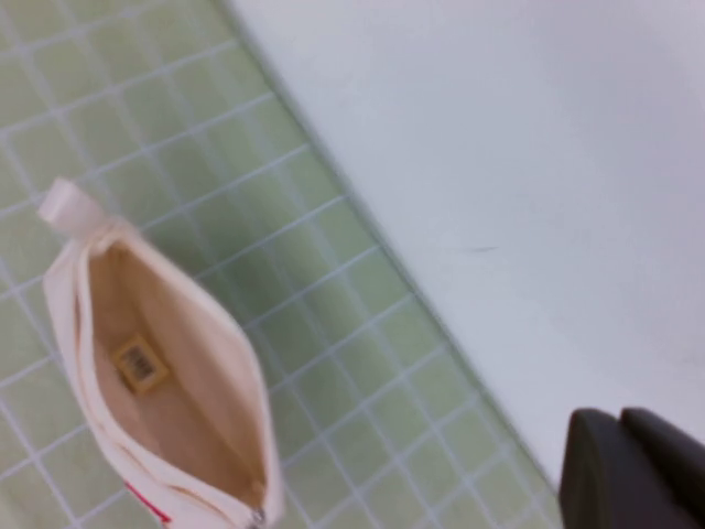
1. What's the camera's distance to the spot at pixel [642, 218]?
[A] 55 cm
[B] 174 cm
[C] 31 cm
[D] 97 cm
[C]
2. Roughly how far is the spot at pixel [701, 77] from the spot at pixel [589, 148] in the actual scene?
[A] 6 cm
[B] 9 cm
[A]
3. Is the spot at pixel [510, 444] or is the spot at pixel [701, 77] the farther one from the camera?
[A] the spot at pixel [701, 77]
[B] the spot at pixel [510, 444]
[B]
